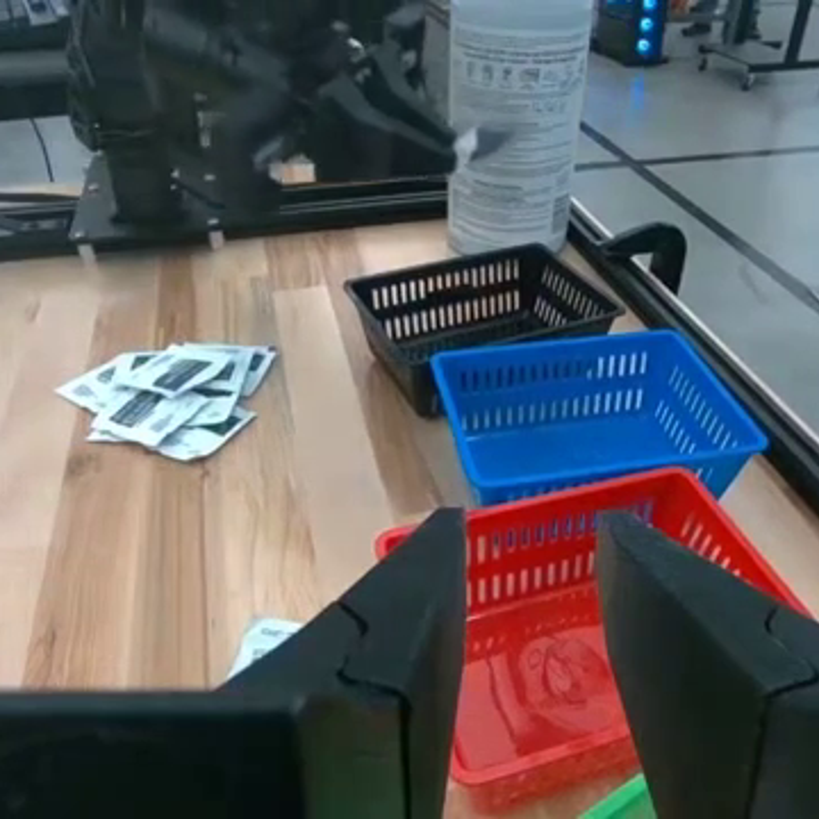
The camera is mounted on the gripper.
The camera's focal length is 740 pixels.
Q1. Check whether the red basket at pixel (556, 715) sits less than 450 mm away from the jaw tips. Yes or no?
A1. Yes.

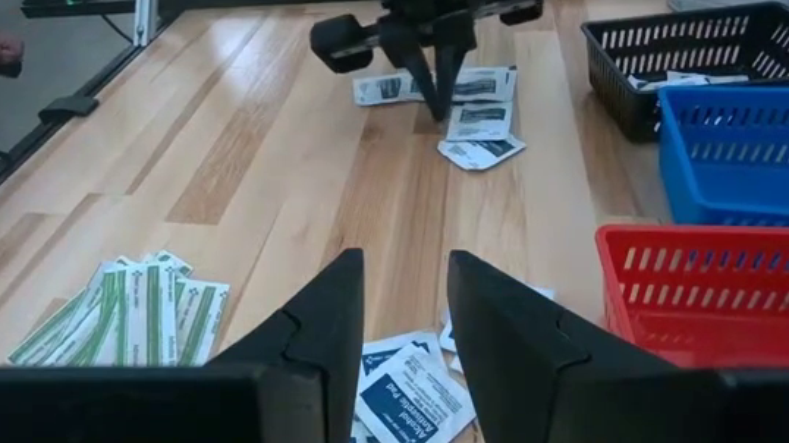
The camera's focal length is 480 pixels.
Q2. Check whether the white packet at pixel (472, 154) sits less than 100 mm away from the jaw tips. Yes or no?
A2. No.

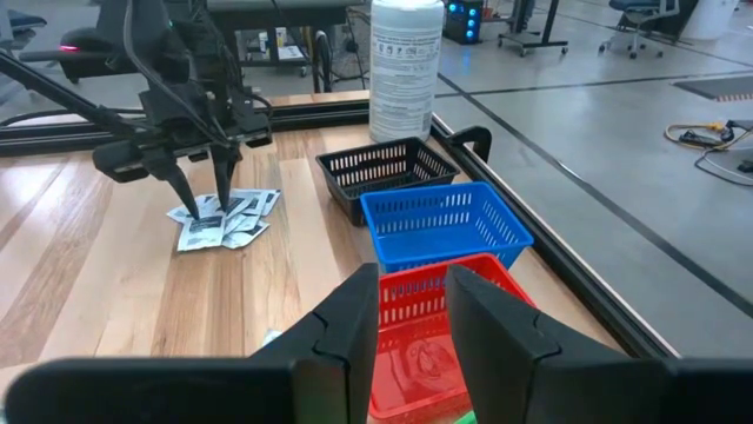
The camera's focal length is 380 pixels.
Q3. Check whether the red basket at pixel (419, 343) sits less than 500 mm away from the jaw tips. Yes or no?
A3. Yes.

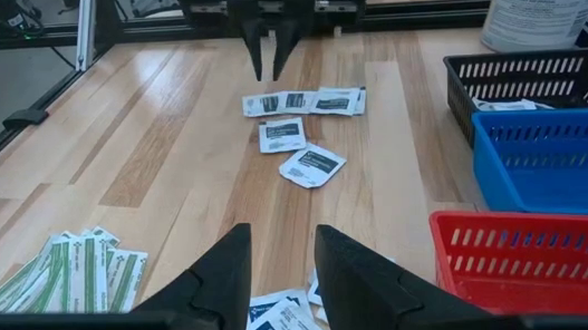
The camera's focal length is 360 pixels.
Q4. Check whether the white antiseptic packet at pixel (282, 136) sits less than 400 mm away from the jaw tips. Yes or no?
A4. Yes.

